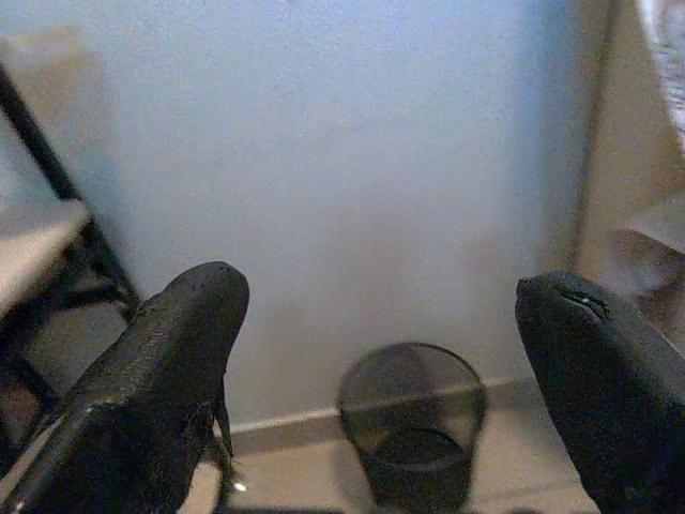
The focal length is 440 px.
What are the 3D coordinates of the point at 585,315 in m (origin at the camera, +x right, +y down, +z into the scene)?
(0.042, 0.010, 0.075)

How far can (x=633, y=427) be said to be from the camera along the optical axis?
63 millimetres

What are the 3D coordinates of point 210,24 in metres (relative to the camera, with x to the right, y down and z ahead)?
(-0.167, -0.293, 0.538)

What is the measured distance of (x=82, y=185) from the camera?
25.24 inches

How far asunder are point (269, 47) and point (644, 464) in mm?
600

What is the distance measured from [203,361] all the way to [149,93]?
1.979 feet

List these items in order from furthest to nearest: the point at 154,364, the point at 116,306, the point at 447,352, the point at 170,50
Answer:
the point at 447,352 > the point at 116,306 > the point at 170,50 > the point at 154,364

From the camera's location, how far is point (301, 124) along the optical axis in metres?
0.62

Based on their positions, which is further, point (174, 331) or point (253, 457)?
point (253, 457)

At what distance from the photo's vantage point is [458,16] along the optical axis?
0.56m

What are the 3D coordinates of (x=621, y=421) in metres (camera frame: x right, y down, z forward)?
(0.042, 0.024, 0.065)

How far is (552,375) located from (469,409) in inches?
36.34

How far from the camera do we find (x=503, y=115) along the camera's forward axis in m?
0.65

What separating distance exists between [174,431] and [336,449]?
988 millimetres

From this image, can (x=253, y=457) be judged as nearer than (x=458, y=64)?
No

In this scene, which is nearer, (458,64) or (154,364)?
(154,364)

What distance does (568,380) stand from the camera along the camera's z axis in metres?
0.08

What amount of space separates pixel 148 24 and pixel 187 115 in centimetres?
11.5

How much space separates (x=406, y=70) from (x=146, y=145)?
379mm

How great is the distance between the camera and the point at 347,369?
91.9cm

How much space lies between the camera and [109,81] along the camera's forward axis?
1.847ft

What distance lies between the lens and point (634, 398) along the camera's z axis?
0.208 ft

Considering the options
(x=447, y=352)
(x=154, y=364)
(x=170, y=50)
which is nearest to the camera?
(x=154, y=364)
